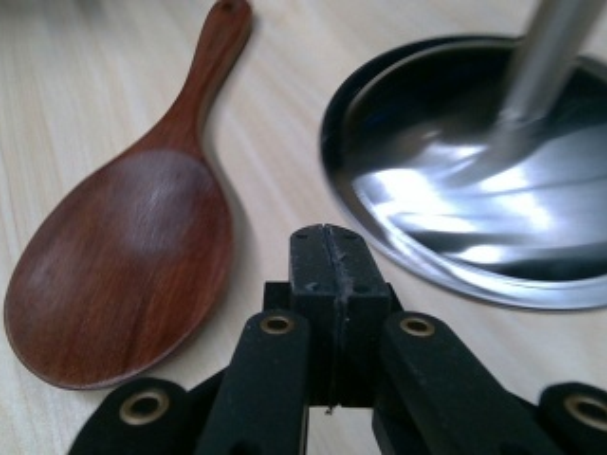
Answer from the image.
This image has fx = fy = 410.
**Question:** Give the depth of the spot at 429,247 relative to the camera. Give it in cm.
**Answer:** About 14.8 cm

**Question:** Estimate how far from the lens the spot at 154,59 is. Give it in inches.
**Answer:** About 8.6 in

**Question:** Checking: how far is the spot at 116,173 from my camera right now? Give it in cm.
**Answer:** About 15.8 cm

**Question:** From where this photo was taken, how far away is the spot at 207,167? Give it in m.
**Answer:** About 0.157 m

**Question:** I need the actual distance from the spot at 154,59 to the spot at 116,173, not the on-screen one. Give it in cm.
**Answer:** About 9.2 cm

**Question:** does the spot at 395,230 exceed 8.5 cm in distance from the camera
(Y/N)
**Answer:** Y

